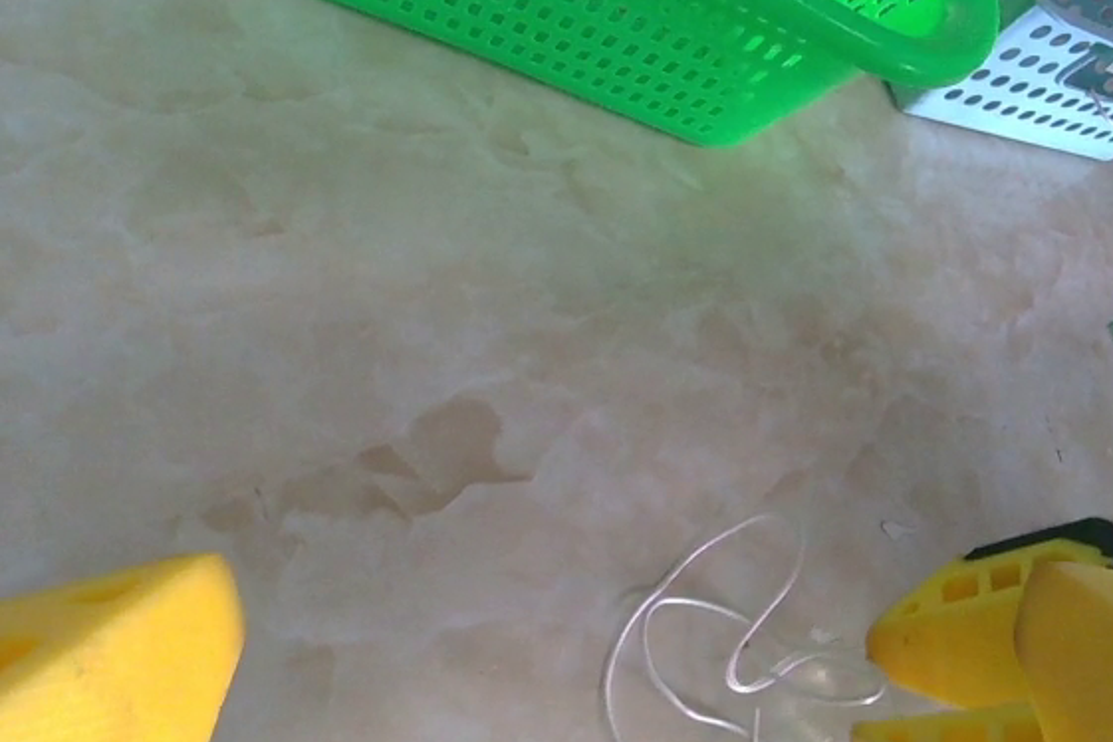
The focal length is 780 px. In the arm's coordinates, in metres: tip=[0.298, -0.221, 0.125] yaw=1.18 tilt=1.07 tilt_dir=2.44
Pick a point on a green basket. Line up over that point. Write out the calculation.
Green basket: at (703, 20)
Where the gripper would land: (386, 678)
Error right in the image ~ 0.044 m
Error up in the image ~ 0.169 m
Image right, in the arm's axes = (cos(yaw), sin(yaw)) = (cos(1.18), sin(1.18)) = (0.381, 0.925)
Image up, in the arm's axes = (-sin(yaw), cos(yaw)) = (-0.925, 0.381)
Move = error right * image right + error up * image up = 0.044 * (0.381, 0.925) + 0.169 * (-0.925, 0.381) = (-0.140, 0.105) m
Goal = tip + move = (0.298, -0.221) + (-0.140, 0.105) = (0.158, -0.116) m
Length of the move = sqrt((-0.140)**2 + 0.105**2) = 0.175 m
Lined up already (within 0.02 m)? 0.175 >= 0.02, so no
